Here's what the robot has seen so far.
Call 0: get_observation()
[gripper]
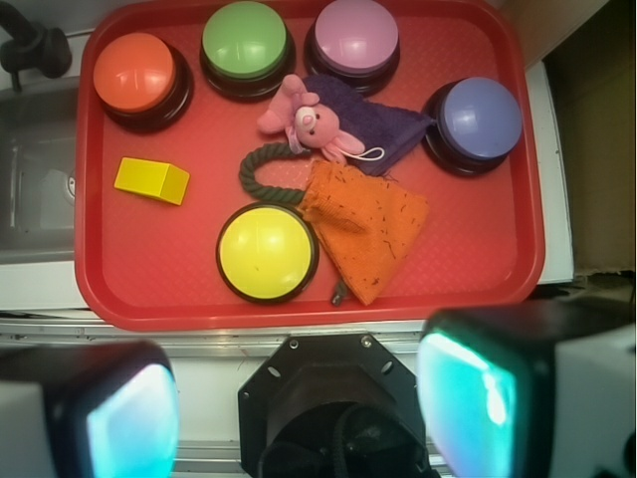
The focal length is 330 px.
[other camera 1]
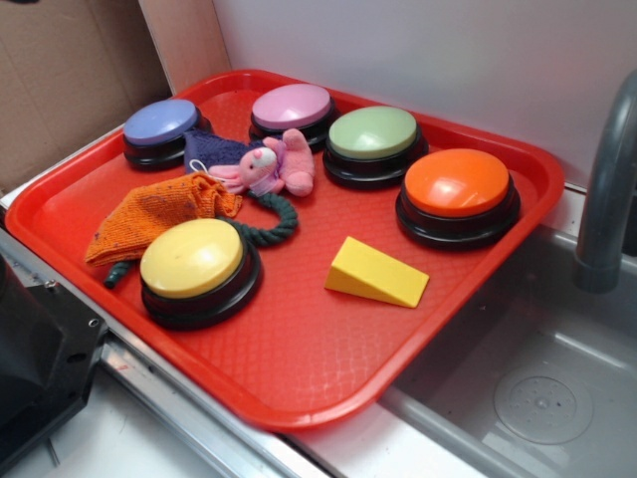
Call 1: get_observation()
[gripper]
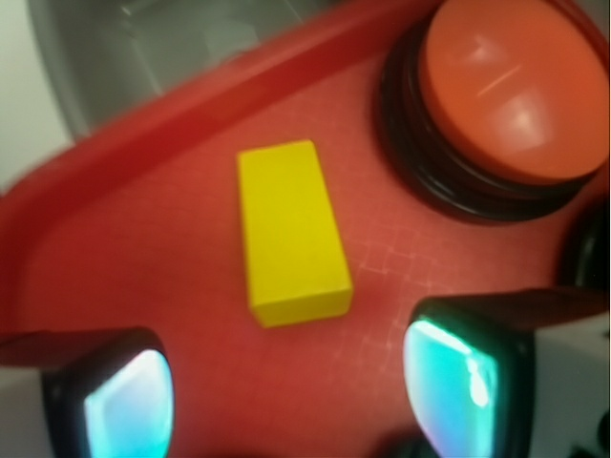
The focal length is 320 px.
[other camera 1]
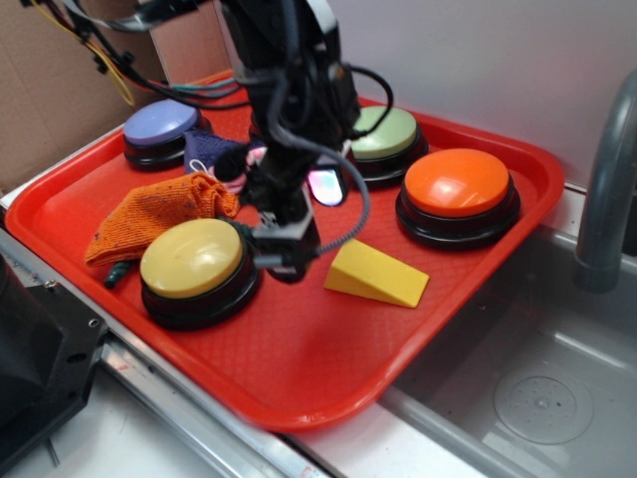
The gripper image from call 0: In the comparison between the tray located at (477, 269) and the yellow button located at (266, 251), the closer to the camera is the yellow button.
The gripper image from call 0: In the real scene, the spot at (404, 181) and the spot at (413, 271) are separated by 8 cm, point to point.
